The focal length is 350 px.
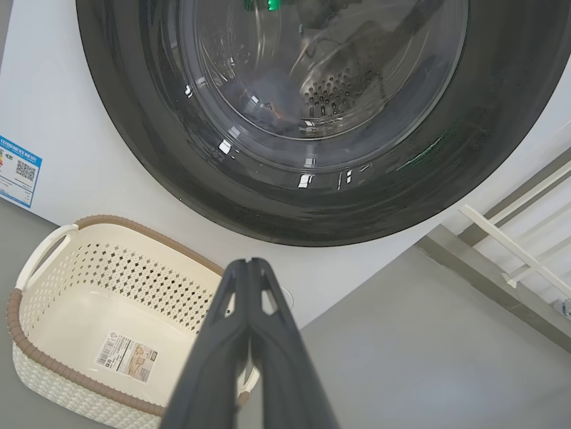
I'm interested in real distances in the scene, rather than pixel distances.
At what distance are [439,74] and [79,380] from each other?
1.497 feet

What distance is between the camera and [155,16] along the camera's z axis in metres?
0.325

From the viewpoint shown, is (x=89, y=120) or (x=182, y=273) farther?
(x=182, y=273)

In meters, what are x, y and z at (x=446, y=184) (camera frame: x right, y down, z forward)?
(0.178, -0.033, 0.401)

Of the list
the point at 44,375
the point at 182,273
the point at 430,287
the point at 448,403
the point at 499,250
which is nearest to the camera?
the point at 44,375

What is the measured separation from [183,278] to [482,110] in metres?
0.432

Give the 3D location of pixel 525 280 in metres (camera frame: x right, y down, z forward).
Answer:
(1.116, 0.310, 1.695)

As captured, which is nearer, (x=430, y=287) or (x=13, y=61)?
(x=13, y=61)

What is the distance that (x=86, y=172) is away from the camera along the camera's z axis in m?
0.446

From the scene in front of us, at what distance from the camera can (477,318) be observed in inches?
52.40

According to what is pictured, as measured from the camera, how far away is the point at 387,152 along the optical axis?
15.96 inches

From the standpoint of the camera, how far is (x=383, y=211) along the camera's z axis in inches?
16.77

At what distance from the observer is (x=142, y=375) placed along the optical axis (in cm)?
46.6

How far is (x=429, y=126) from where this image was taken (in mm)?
384

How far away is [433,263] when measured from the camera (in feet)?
4.737

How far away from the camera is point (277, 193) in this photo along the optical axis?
16.80 inches

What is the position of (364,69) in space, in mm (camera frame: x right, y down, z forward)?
(86, -159, 384)

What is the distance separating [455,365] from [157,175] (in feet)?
3.234

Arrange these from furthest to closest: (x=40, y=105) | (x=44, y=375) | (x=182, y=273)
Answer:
(x=182, y=273), (x=40, y=105), (x=44, y=375)

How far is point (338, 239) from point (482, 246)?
4.899 feet

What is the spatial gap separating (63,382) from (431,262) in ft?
4.543

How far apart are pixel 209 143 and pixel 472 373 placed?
1.039 m

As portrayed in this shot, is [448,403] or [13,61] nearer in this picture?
[13,61]
